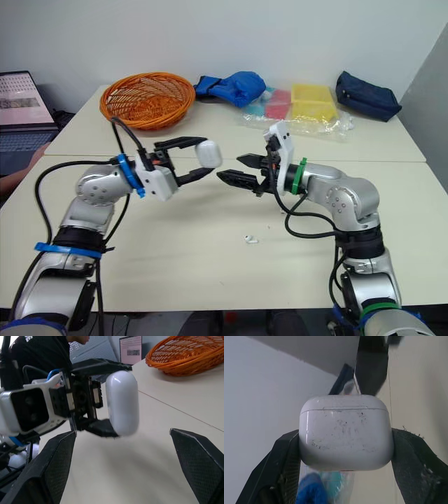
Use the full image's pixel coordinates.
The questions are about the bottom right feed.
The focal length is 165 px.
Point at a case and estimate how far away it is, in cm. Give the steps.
Pixel: (345, 433)
Opposite edges: (299, 432), (391, 432)
Size in pixels = 391 - 299 = 92 px
Actual size ≈ 5.0 cm
Depth = focal length × actual size / size in pixels = 165 × 5.0 / 92 = 9.0 cm
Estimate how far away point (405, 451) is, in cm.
7.6
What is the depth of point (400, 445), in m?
0.082
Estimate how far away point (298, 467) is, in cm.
8.3
